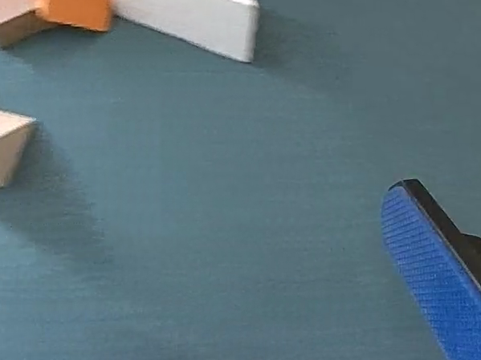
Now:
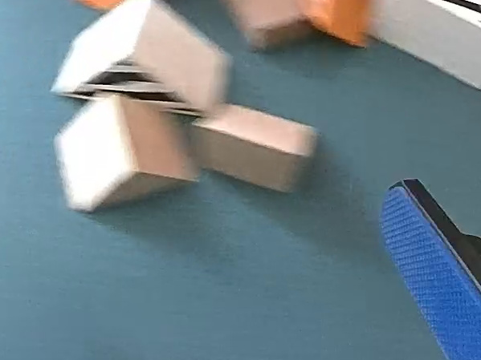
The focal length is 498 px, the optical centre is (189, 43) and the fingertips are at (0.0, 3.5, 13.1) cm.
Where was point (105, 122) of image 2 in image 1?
out of view
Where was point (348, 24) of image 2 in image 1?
[75, 10]
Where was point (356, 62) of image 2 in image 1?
[100, 47]
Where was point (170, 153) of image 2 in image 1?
out of view
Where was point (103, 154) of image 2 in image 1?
out of view
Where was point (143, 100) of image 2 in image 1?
out of view
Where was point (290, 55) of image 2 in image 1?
[35, 48]
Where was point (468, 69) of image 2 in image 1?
[216, 39]
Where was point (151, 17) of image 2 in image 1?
out of view
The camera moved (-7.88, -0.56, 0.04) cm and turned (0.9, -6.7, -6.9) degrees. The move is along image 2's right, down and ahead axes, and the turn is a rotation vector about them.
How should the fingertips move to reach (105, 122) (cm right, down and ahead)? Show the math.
Match in image 1: out of view, so can't triangulate
Depth by eye ≈ 15.2 cm
Right of the camera = (x − centre x) × depth ÷ focal length = (105 − 189) × 15.2 ÷ 498 = -2.6 cm
Down from the camera = (y − centre y) × depth ÷ focal length = (122 − 43) × 15.2 ÷ 498 = 2.4 cm
From the fingertips = (right, down, depth) − fingertips = (-2.6, 2.4, 15.2) − (0.0, 3.5, 13.1) = (-2.6, -1.1, 2.1) cm
Between the fingers? no
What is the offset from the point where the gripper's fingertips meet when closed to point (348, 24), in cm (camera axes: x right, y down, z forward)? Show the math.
Match in image 1: (75, 10)
Lens distortion: small
Without the rotation = (75, 10) rotated by (-0.9, 6.7, 6.9) degrees = (139, 9)
Parallax in x = 139 − 348 = -209 px
Pixels from centre = 139 − 189 = -50 px
Depth = (focal length × move right − pixels from centre × move ahead) ÷ parallax = (498 × (-7.88) − (-50) × 0.04) ÷ (-209) = (-3924.24 − (-2)) ÷ (-209) = -3922.24 ÷ (-209) = 18.8 cm
Right of the camera ≈ 6.2 cm
Down from the camera ≈ -0.8 cm
From the fingertips = (right, down, depth) − fingertips = (6.2, -0.8, 18.8) − (0.0, 3.5, 13.1) = (6.2, -4.3, 5.7) cm
Between the fingers? no
